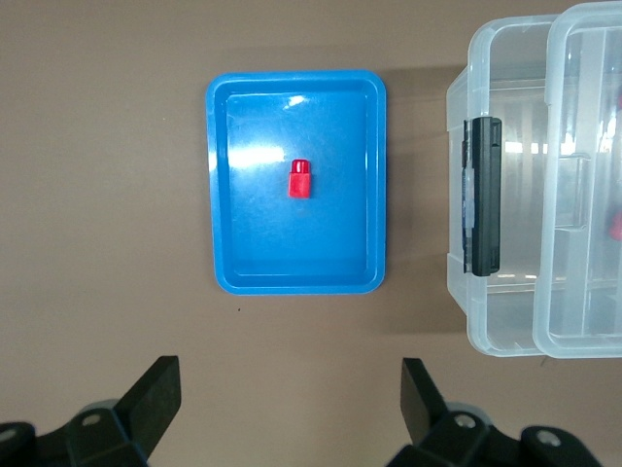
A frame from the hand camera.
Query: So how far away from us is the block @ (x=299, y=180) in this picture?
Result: about 55.6 centimeters
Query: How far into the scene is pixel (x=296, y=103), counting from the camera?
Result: about 57.3 centimeters
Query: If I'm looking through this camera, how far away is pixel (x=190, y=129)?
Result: about 58.2 centimeters
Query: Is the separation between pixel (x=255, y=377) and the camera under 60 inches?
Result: yes
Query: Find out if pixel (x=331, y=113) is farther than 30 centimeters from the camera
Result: yes
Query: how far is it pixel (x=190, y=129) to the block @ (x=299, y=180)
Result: about 19.2 centimeters
